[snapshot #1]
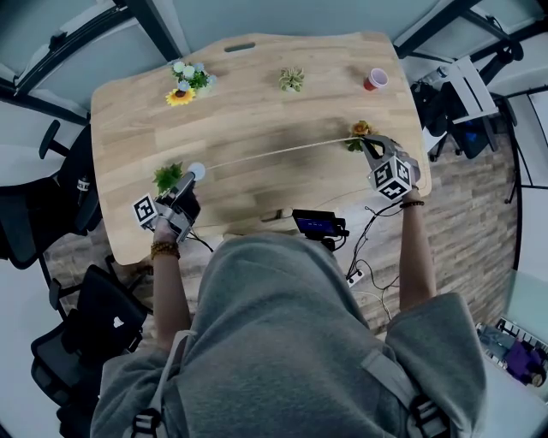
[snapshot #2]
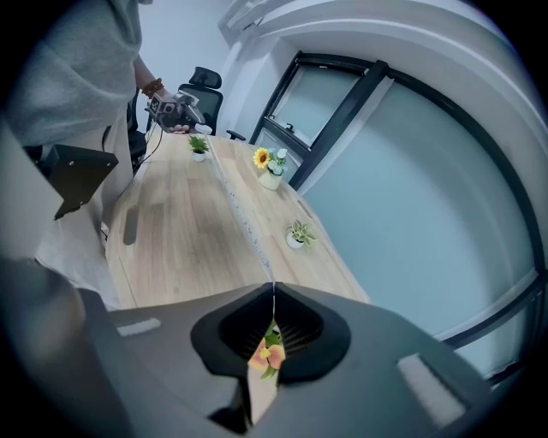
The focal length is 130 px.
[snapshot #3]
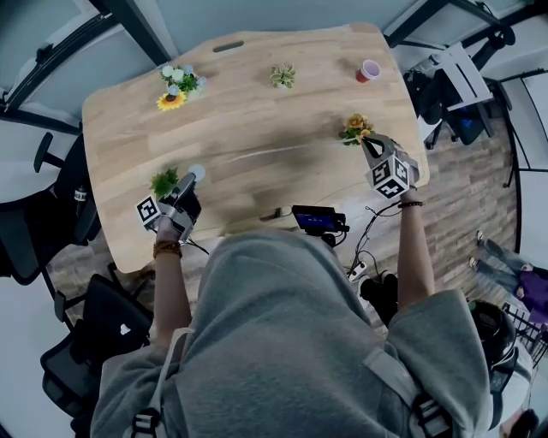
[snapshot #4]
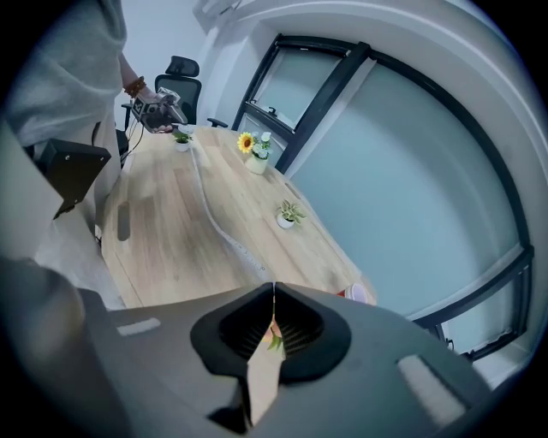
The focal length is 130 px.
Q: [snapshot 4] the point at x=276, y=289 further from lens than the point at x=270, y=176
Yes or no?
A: No
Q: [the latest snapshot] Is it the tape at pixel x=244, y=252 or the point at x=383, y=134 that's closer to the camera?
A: The tape at pixel x=244, y=252
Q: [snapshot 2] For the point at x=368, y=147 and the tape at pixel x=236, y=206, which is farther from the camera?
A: The point at x=368, y=147
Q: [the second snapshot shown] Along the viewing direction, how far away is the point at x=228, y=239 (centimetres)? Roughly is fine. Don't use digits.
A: Thirty-four centimetres
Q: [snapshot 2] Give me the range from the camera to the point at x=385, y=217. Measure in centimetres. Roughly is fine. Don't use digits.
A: Sixty-three centimetres
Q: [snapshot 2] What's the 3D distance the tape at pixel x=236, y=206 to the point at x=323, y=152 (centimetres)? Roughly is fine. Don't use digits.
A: Seventy-seven centimetres
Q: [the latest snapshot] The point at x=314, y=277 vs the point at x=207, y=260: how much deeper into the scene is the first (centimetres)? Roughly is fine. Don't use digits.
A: Eleven centimetres
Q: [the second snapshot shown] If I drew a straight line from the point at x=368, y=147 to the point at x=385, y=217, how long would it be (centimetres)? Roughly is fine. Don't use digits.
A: Forty-five centimetres
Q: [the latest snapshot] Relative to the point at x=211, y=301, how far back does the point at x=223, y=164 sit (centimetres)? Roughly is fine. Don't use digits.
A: Forty-five centimetres
